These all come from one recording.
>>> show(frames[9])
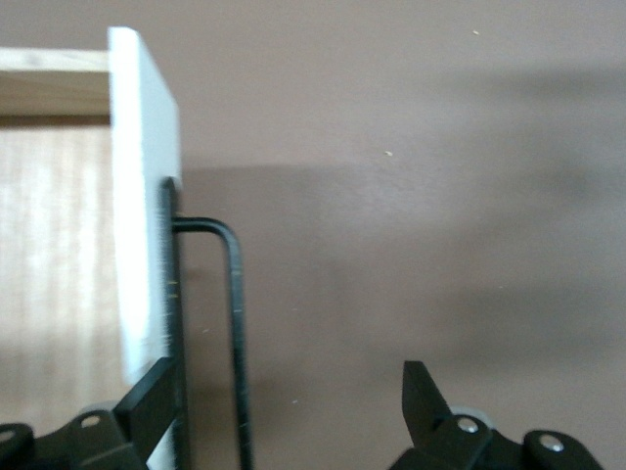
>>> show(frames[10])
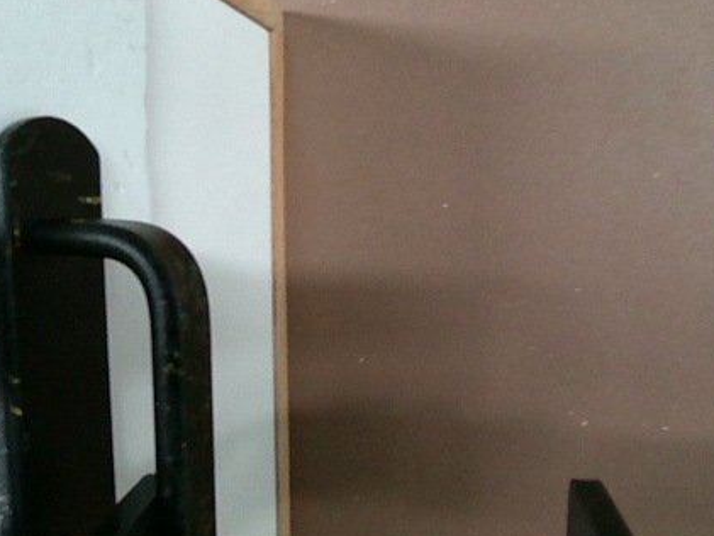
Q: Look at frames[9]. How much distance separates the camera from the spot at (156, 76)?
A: 18.1 centimeters
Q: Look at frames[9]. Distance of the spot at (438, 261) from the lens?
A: 35.0 centimeters
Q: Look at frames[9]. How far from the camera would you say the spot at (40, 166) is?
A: 20.7 centimeters
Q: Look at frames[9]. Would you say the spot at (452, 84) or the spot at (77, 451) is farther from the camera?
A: the spot at (452, 84)
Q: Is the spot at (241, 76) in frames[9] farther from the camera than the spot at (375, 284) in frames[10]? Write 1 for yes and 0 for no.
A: 1
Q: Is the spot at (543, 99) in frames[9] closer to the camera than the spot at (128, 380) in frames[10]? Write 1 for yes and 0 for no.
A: 0
